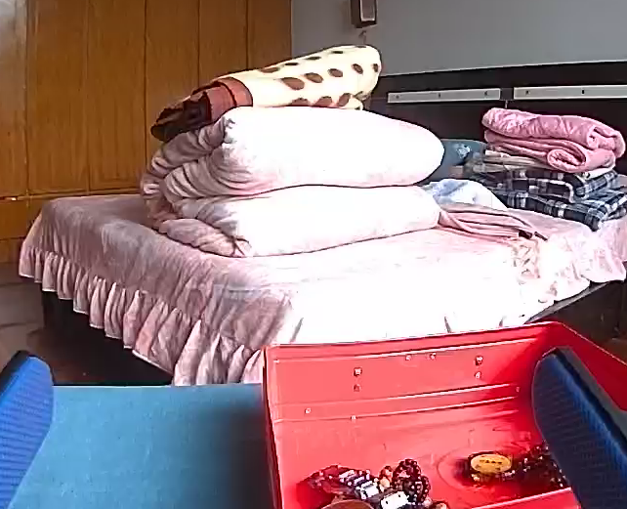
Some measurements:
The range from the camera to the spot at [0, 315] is 2.42 m.
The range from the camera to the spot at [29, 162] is 3.11 m.
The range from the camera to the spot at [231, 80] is 1.24 m.
